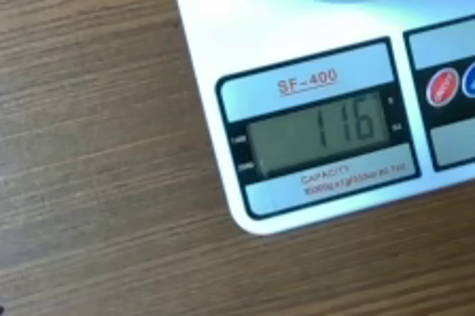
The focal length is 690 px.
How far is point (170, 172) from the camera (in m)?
0.273
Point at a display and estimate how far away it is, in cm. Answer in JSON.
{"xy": [333, 128], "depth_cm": 26.1}
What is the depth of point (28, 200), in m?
0.267
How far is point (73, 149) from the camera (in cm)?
27.0
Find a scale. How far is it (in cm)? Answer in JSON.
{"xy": [380, 96], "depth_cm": 26.2}
